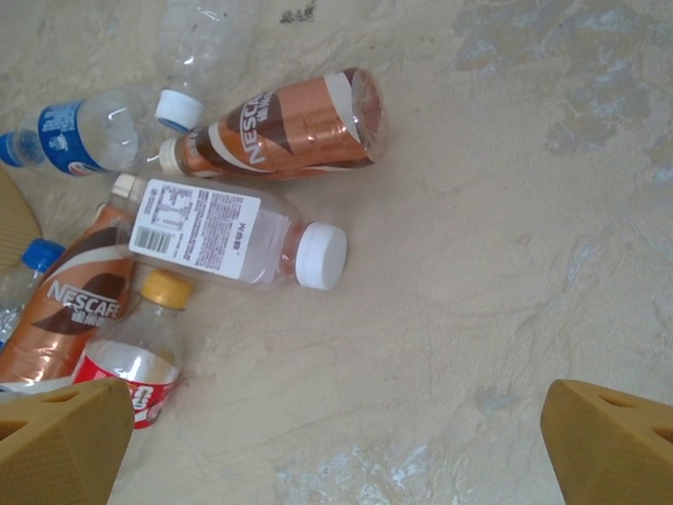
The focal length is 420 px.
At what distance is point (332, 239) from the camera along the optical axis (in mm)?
245

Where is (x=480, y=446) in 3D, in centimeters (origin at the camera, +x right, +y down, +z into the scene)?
(8.2, 11.0, 23.1)

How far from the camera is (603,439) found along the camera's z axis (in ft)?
0.243

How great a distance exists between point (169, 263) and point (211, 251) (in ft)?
0.110

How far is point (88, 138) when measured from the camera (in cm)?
29.7

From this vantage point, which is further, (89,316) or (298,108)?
(89,316)

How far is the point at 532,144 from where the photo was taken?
0.827 feet

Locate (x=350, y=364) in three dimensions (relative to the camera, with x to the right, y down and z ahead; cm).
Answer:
(1.1, 7.3, 26.2)

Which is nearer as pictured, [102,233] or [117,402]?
[117,402]

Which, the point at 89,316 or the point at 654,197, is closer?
the point at 654,197

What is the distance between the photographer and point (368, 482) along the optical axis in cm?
24.6

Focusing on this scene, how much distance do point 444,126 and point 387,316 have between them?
5.08 inches

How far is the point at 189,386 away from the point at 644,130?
0.331 meters

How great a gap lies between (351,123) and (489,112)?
0.326 ft

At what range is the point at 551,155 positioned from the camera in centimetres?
24.7

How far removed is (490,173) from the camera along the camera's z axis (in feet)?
0.843

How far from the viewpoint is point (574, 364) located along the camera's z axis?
0.224 meters

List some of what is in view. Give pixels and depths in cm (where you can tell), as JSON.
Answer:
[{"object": "brown-orange bottle", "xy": [284, 132], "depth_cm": 24.1}, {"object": "blue-labelled bottle", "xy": [79, 137], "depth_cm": 29.8}, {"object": "white-capped clear bottle", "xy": [216, 237]}]
